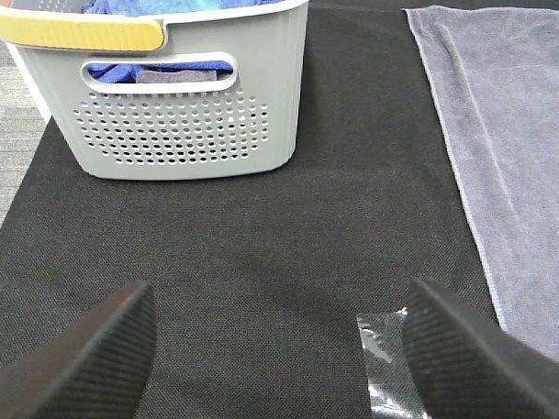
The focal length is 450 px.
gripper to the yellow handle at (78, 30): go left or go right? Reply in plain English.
Relative to the gripper, the yellow handle at (78, 30) is on the left.
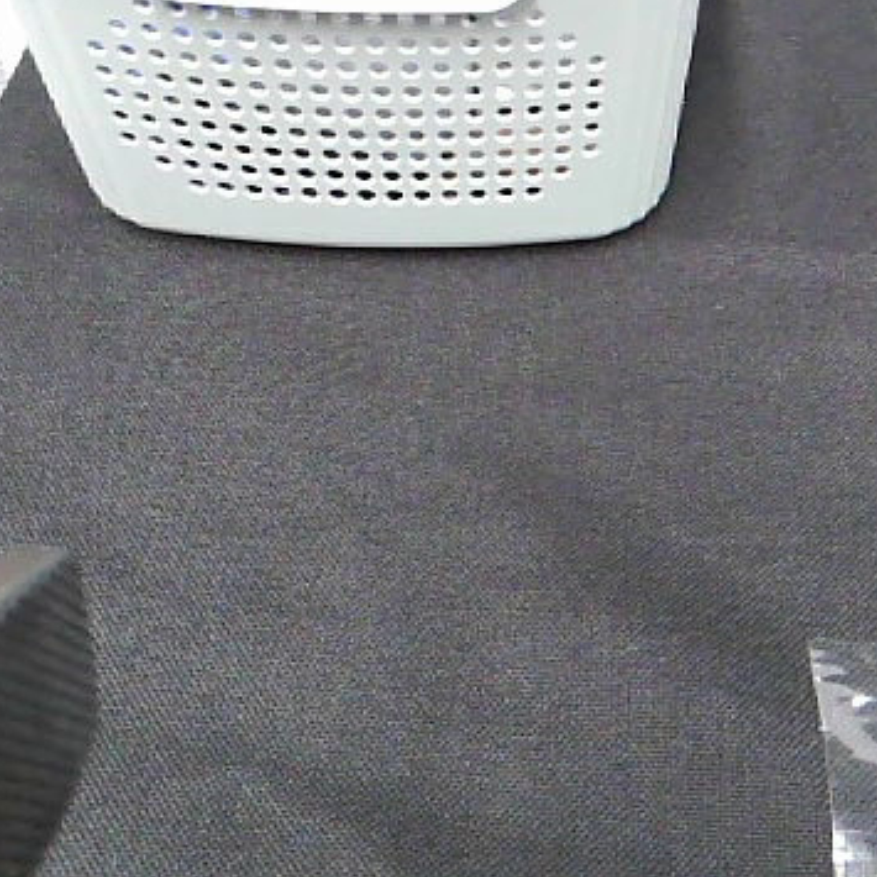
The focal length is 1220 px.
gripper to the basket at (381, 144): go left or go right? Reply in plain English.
Relative to the gripper, the basket at (381, 144) is on the left.
